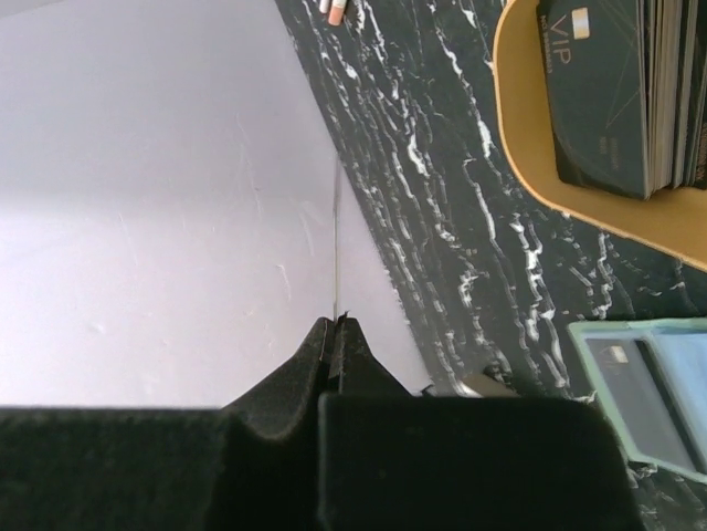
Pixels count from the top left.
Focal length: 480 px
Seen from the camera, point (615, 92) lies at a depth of 0.192 meters.
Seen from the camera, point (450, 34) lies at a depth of 0.332 meters.
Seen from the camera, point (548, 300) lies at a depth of 0.355 meters.
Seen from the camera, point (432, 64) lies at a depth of 0.370 meters.
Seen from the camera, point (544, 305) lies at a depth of 0.364 meters.
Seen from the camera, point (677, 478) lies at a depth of 0.301 meters.
